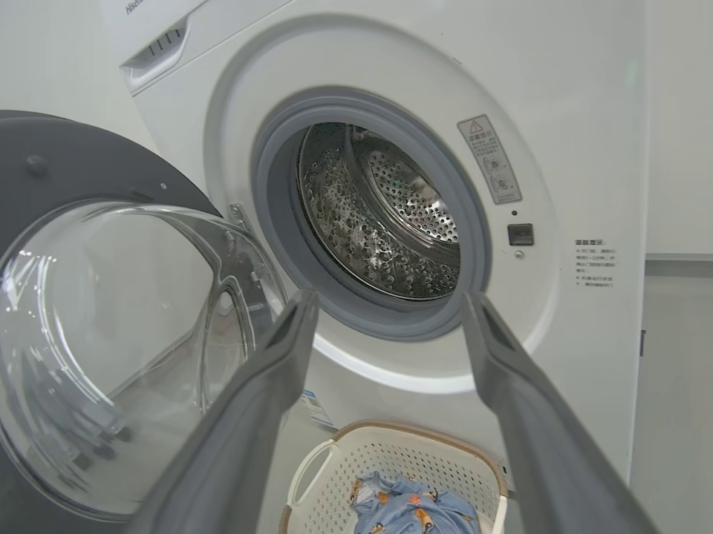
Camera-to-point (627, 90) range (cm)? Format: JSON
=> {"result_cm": 20}
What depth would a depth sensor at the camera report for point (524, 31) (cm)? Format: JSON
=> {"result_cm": 22}
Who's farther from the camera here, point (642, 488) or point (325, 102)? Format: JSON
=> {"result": "point (642, 488)"}
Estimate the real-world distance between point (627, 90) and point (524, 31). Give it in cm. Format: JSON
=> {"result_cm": 7}
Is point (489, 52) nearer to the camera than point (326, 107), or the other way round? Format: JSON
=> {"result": "point (489, 52)"}
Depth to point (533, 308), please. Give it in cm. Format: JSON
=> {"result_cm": 34}
